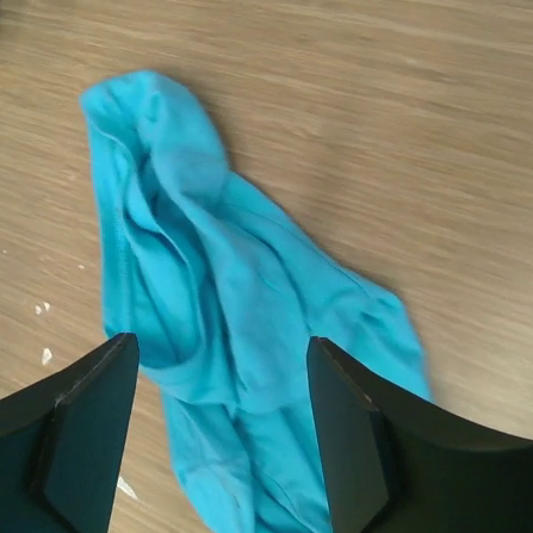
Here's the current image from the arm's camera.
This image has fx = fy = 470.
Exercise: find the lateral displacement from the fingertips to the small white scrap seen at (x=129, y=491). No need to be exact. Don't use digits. left three inches
